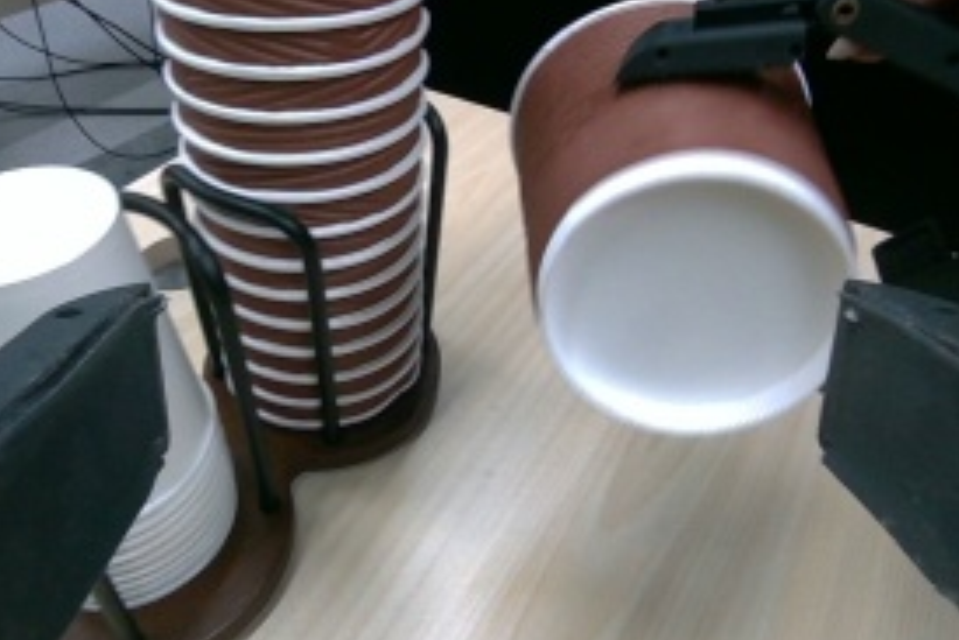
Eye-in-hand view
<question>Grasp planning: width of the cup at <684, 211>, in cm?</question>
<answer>Close to 6.0 centimeters.</answer>
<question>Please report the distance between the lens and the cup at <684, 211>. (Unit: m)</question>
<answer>Around 0.143 meters.</answer>
